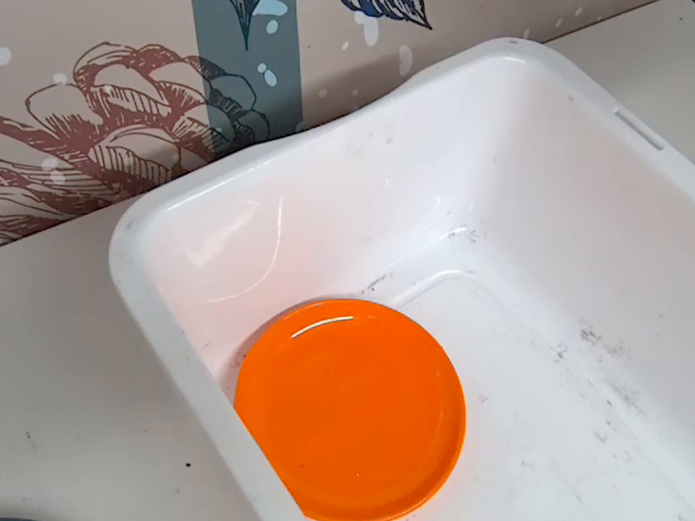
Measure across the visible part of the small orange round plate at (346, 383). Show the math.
Physical size ≈ 15.0 cm
Edges: (294, 310), (420, 504)
Apparent size = √((420 − 294)² + (504 − 310)²) = 231 px
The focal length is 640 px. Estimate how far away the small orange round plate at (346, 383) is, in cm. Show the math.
Distance = focal length × physical size / apparent size = 640 × 15.0 / 231 = 41.6 cm
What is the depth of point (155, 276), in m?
0.329
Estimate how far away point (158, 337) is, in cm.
28.5
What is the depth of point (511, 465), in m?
0.428
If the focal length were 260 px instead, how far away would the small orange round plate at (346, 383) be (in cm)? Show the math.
Distance = focal length × physical size / apparent size = 260 × 15.0 / 231 = 16.9 cm
